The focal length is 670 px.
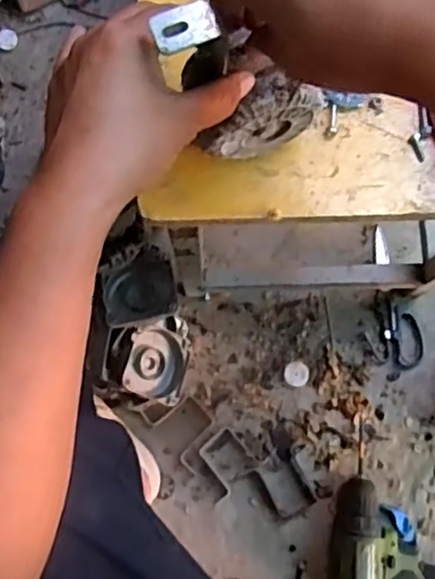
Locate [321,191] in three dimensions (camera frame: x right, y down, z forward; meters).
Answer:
(0.073, -0.069, 0.466)

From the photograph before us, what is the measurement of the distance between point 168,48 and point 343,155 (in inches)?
7.49

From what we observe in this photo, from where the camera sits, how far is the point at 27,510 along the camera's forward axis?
1.065ft

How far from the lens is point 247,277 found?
0.809m

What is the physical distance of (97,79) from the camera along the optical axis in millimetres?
323

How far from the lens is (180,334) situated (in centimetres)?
81.5

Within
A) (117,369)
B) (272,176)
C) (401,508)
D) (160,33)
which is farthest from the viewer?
(401,508)

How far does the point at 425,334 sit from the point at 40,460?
2.156 ft

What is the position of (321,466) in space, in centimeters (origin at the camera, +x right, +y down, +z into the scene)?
(12.7, 21.5, 85.0)

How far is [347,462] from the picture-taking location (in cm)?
85.1

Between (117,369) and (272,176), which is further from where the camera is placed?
(117,369)

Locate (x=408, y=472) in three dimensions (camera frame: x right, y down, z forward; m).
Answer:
(0.234, 0.224, 0.855)

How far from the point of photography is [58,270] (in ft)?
1.043

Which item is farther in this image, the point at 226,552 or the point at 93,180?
the point at 226,552

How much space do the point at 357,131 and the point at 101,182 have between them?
226 millimetres

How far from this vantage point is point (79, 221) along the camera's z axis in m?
0.318

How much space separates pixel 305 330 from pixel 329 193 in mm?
437

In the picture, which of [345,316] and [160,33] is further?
[345,316]

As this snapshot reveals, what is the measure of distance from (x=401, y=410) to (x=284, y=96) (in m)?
0.580

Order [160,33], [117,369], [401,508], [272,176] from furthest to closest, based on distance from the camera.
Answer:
[401,508] → [117,369] → [272,176] → [160,33]

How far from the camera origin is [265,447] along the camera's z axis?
2.781 ft

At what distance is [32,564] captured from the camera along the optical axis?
0.336m

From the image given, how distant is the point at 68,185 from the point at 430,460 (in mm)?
690
